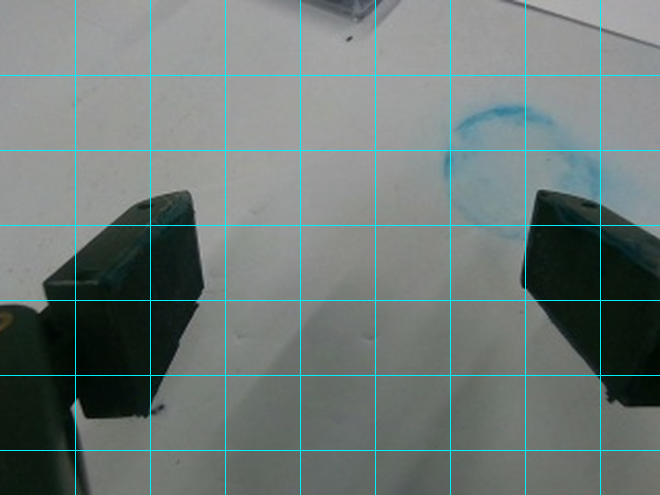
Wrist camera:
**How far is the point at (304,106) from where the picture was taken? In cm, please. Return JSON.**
{"value_cm": 16.2}

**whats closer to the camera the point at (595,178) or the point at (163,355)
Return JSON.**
{"value": "point at (163,355)"}

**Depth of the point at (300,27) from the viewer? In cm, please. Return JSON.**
{"value_cm": 18.1}

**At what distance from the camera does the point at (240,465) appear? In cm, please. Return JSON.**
{"value_cm": 11.2}

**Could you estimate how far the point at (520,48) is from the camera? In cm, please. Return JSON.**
{"value_cm": 15.8}

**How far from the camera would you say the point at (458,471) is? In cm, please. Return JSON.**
{"value_cm": 10.3}

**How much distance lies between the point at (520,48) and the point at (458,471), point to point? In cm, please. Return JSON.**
{"value_cm": 14.1}

